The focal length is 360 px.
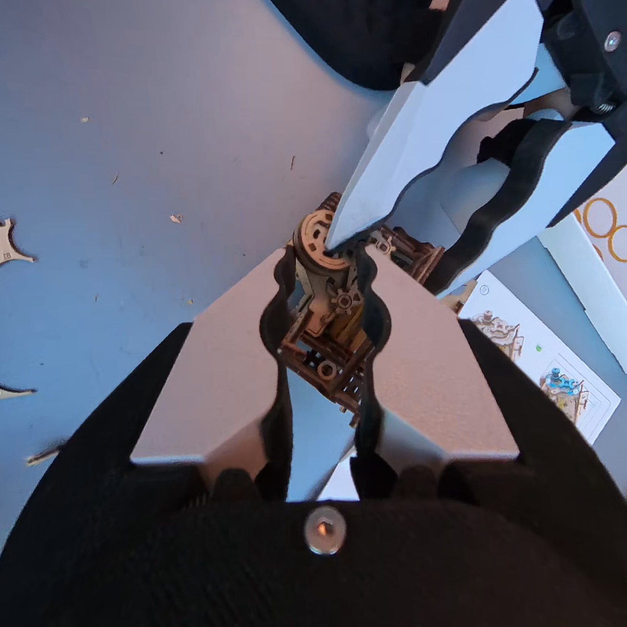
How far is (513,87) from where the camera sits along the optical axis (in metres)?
0.111

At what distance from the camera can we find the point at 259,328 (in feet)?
0.309

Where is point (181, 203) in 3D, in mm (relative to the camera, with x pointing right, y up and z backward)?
(-72, 63, -199)

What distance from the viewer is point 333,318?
0.517ft

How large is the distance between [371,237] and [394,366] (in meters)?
0.082

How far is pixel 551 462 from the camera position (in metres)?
0.063

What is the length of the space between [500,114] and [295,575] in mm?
270

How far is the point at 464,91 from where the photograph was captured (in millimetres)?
109

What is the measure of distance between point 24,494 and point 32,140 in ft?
0.594

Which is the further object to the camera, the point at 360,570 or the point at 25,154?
the point at 25,154

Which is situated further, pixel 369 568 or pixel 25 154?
pixel 25 154

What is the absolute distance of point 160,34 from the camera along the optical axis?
189mm

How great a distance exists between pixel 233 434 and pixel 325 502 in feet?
0.073

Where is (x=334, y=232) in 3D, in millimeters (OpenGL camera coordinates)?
(9, 32, -134)

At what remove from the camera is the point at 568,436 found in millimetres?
66

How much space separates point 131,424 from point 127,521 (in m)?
0.018

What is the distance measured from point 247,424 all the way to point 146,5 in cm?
23.6

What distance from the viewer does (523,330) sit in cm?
23.6

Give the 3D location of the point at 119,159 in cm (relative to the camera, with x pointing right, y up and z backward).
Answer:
(-10.4, 8.4, -19.2)

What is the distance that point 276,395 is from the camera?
77 millimetres
